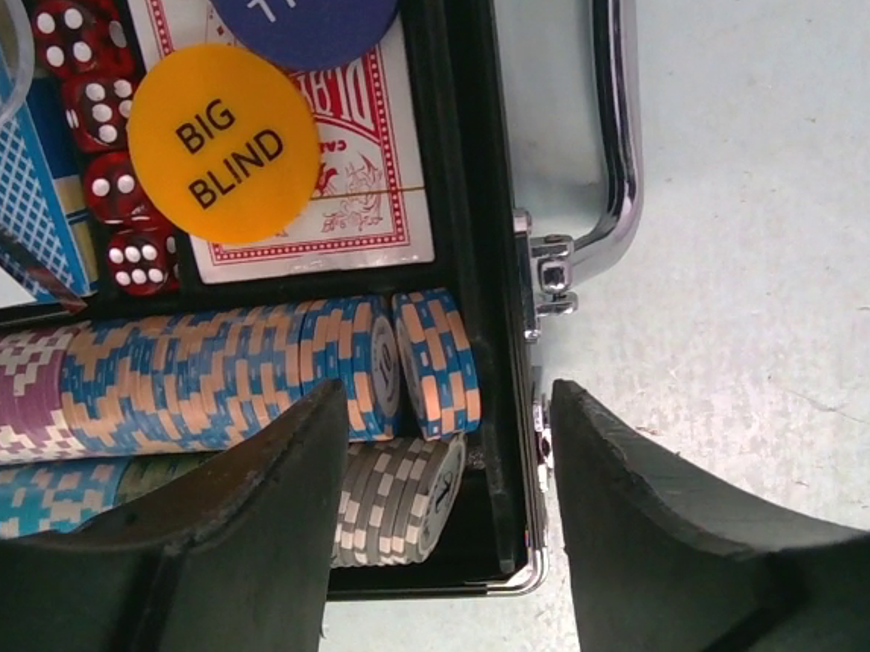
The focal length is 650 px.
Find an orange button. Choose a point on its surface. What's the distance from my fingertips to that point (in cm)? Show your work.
Where the fingertips would meet: at (447, 395), depth ≈ 14.9 cm
Orange button: at (225, 148), depth ≈ 16.1 cm
Ahead = object depth − fingertip depth = 16.1 − 14.9 = 1.2 cm
Right of the fingertips ≈ -5.5 cm
Down from the fingertips ≈ -6.0 cm
Straight-line distance = √(ahead² + right² + down²) = √(1.2² + (-5.5)² + (-6.0)²) = 8.2 cm
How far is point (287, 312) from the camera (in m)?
0.173
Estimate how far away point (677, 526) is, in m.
0.068
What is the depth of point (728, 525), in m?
0.069
